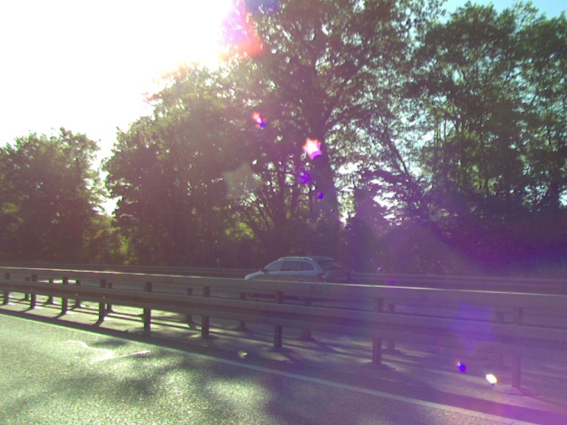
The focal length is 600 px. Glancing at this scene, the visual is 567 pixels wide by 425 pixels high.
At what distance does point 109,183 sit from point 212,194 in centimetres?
1615

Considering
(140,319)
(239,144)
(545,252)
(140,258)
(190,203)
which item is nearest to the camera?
(140,319)

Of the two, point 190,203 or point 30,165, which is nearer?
point 190,203

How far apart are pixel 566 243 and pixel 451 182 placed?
813cm

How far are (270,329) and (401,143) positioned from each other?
21.8 metres

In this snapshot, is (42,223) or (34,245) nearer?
(42,223)

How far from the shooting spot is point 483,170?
2990 cm

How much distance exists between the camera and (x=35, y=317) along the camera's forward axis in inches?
541

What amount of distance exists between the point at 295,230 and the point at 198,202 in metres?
10.9

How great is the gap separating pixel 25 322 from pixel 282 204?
31.1 m

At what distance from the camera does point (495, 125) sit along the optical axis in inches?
968

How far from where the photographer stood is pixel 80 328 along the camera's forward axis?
11.6 metres

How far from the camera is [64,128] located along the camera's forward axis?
57198 millimetres

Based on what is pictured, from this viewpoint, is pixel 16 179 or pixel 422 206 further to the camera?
pixel 16 179

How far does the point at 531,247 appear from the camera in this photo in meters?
22.6

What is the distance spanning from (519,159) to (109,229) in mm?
37044

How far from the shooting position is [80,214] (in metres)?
54.3

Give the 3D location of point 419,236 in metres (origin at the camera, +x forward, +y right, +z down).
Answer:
(27.60, 6.45, 1.11)

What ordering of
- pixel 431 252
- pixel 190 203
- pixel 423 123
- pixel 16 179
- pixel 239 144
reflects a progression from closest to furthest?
pixel 431 252
pixel 423 123
pixel 239 144
pixel 190 203
pixel 16 179

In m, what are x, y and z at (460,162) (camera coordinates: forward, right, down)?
(28.10, 8.56, -2.38)

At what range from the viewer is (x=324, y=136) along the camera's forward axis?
103ft

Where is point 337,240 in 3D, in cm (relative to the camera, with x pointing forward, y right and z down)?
(3278, 306, 154)

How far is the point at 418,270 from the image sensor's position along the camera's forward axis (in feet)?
89.0
